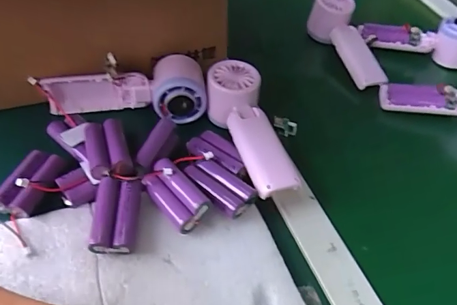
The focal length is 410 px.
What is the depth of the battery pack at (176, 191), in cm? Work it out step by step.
Endpoints: (154, 164), (201, 217)
True span: about 6.1 cm
Span in pixels = sqrt((201 - 154)^2 + (217 - 164)^2) = 71 px
Distance = focal length * true span / span in pixels = 410 * 6.1 / 71 = 35.2 cm
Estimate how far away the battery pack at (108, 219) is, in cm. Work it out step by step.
Endpoints: (120, 179), (110, 253)
True span: about 6.2 cm
Span in pixels = sqrt((120 - 110)^2 + (253 - 179)^2) = 75 px
Distance = focal length * true span / span in pixels = 410 * 6.2 / 75 = 33.9 cm
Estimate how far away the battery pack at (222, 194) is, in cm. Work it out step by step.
Endpoints: (183, 169), (245, 210)
True span: about 6.8 cm
Span in pixels = sqrt((245 - 183)^2 + (210 - 169)^2) = 74 px
Distance = focal length * true span / span in pixels = 410 * 6.8 / 74 = 37.7 cm
